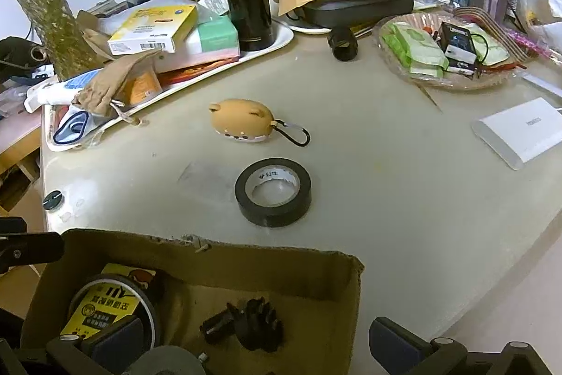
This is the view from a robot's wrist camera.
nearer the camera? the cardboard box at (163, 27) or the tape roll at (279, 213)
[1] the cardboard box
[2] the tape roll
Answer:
2
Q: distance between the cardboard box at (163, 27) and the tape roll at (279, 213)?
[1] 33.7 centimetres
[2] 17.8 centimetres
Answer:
1
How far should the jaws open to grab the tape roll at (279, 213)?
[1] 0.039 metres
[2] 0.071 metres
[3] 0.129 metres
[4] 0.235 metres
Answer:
2
